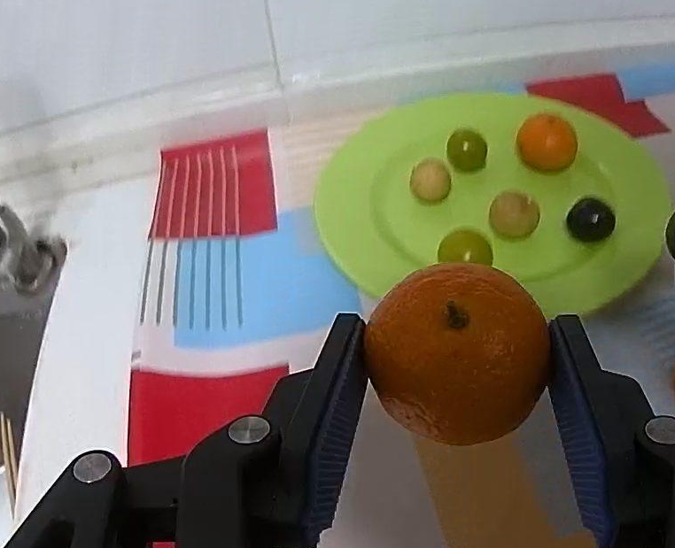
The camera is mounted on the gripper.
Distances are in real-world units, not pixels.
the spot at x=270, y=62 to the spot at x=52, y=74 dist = 0.177 metres
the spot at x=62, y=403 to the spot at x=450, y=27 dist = 0.369 metres
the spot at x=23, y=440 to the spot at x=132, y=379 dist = 0.089 metres
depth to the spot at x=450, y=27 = 0.375 metres
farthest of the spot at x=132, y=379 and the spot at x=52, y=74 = the spot at x=52, y=74
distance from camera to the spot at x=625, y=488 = 0.068 metres
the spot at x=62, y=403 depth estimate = 0.277 metres
